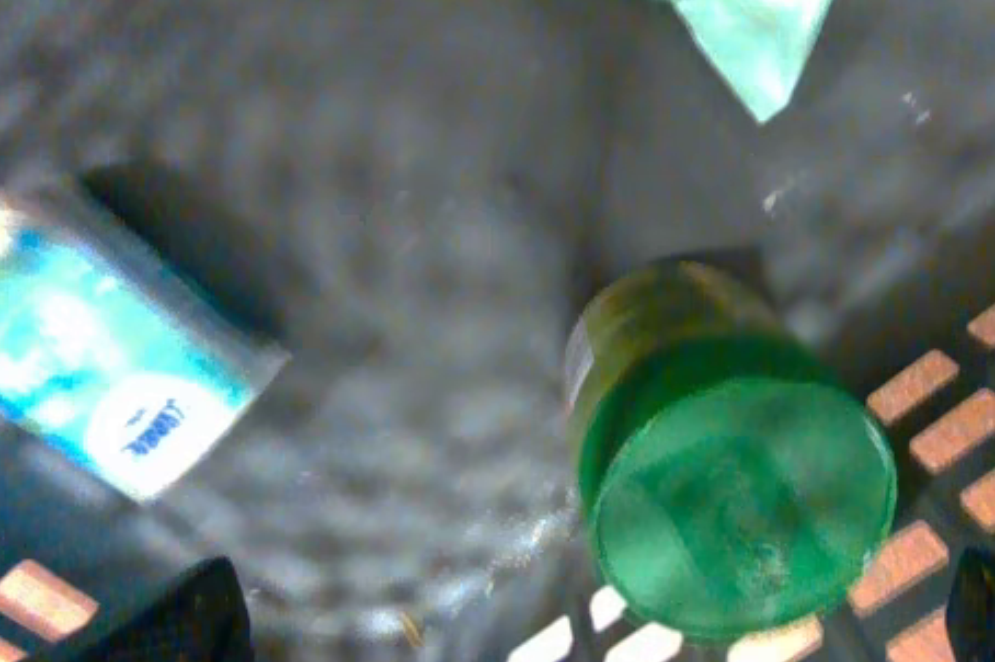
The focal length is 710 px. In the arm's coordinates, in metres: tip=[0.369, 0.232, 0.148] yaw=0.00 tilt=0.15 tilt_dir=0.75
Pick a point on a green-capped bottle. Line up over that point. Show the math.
Green-capped bottle: at (735, 459)
Going straight down, the gripper lands at: (553, 304)
Gap right in the picture ≈ 0.034 m
Gap up in the picture ≈ -0.010 m
Picture right, in the arm's axes = (cos(yaw), sin(yaw)) = (cos(0.00), sin(0.00)) = (1.000, 0.000)
Picture up, in the arm's axes = (-sin(yaw), cos(yaw)) = (0.000, 1.000)
Move = gap right × picture right + gap up × picture up = 0.034 × (1.000, 0.000) + (-0.010) × (0.000, 1.000) = (0.034, -0.010) m
Target = tip + move = (0.369, 0.232) + (0.034, -0.010) = (0.403, 0.222) m
Length of the move = √(0.034² + (-0.010)²) = 0.035 m
Already lined up (within 0.02 m)? 0.035 ≥ 0.02, so no
